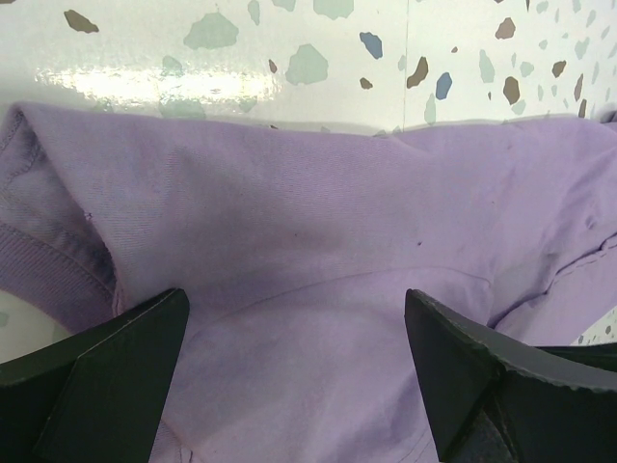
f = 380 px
greater camera distance (the spot at (200,380), the spot at (97,102))	the spot at (200,380)
deeper of the spot at (241,33) and the spot at (356,234)	the spot at (356,234)
range to the spot at (85,216)	11cm
d(the spot at (97,102), the spot at (85,216))	4cm
distance from camera to the spot at (211,115)	14cm
